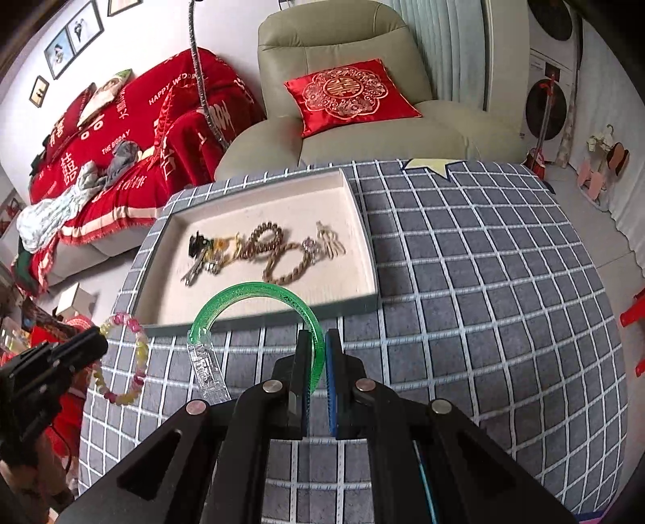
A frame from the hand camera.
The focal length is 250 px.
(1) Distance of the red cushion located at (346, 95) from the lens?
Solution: 68.6 centimeters.
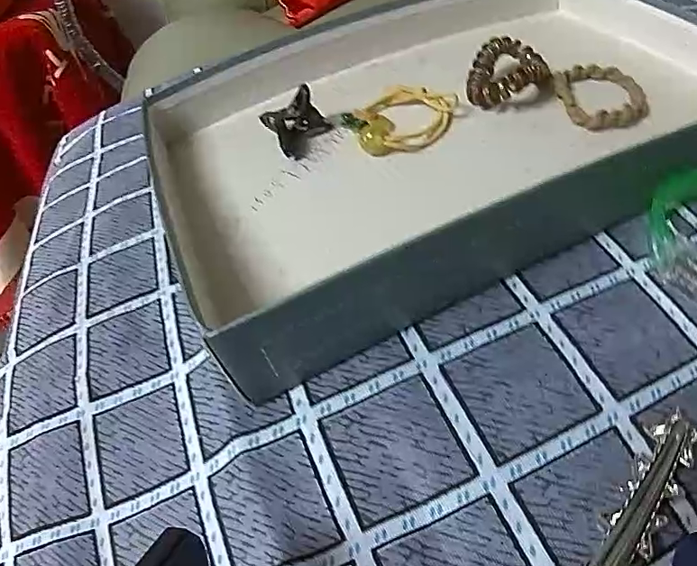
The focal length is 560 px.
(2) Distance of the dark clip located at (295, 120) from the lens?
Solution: 25.9 centimeters.
